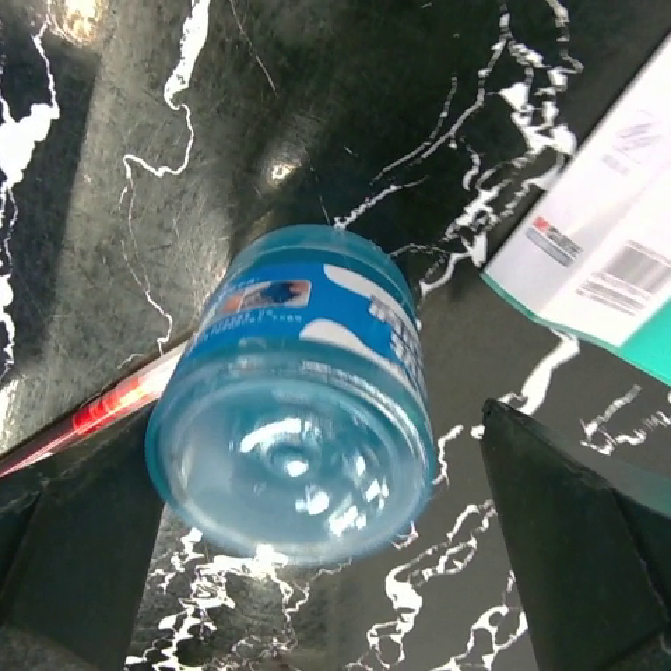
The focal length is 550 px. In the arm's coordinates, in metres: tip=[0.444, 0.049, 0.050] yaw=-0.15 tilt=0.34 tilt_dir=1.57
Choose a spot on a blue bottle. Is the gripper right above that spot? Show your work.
Blue bottle: at (291, 439)
Going straight down, the gripper lands at: (326, 412)
Error right in the image ≈ -0.005 m
Error up in the image ≈ 0.019 m (as if seen from straight overhead; perspective puts the point's pixel below the landing spot)
Image right, in the arm's axes = (cos(yaw), sin(yaw)) = (cos(-0.15), sin(-0.15)) = (0.989, -0.149)
Image up, in the arm's axes = (-sin(yaw), cos(yaw)) = (0.149, 0.989)
Move = error right × image right + error up × image up = -0.005 × (0.989, -0.149) + 0.019 × (0.149, 0.989) = (-0.002, 0.020) m
New position = tip + move = (0.444, 0.049) + (-0.002, 0.020) = (0.442, 0.069) m
Distance to move = √((-0.002)² + 0.020²) = 0.02010 m
Lined up (within 0.02 m)? 0.02010 ≥ 0.02, so no
